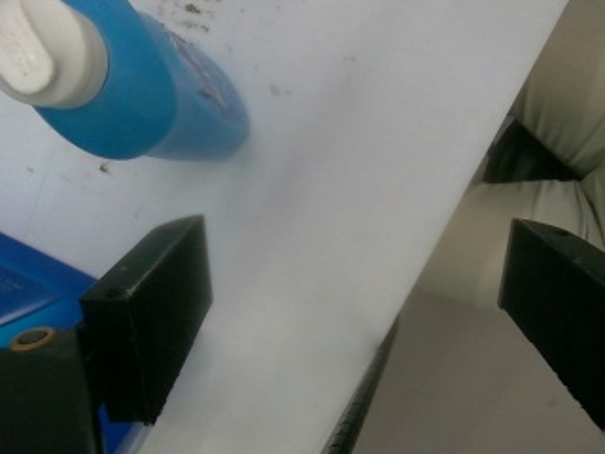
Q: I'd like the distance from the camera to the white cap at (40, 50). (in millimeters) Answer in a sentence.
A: The camera sees the white cap at (40, 50) at a depth of 115 millimeters.
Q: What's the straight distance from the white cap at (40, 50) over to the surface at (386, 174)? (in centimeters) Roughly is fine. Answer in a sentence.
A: The distance separating the white cap at (40, 50) and the surface at (386, 174) is roughly 24 centimeters.
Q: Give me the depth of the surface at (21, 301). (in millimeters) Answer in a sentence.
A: The camera is separated from the surface at (21, 301) by 265 millimeters.
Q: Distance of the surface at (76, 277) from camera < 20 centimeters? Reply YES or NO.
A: NO
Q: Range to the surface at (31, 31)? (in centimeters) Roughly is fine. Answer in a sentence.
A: The surface at (31, 31) has a depth from the camera of 12 centimeters.
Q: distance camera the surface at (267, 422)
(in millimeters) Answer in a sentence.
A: The surface at (267, 422) has a depth from the camera of 351 millimeters.
